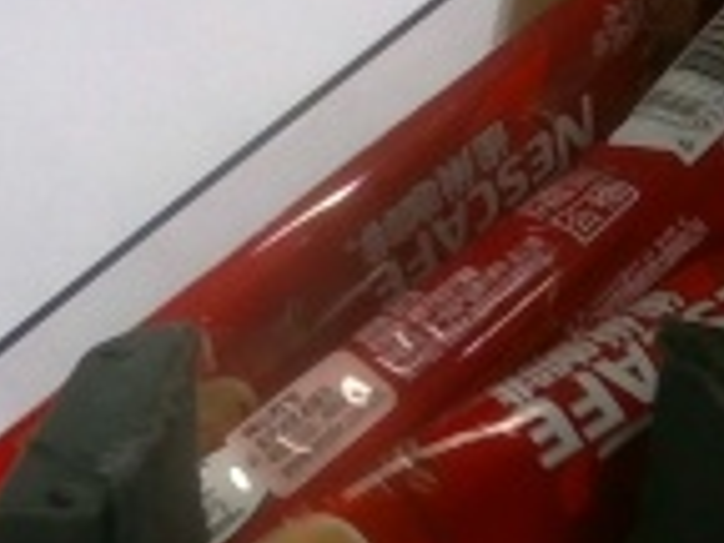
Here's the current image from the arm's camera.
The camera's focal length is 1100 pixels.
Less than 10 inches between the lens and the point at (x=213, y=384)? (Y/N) Y
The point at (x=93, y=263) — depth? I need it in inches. Close to 8.0 inches.
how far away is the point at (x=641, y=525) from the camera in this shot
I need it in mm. Approximately 101 millimeters.
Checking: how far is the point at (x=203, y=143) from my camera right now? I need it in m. Depth: 0.227 meters.
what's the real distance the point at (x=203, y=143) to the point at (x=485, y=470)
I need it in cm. Somewhere around 14.0 centimeters.
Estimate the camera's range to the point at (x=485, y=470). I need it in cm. It's 10.3 centimeters away.
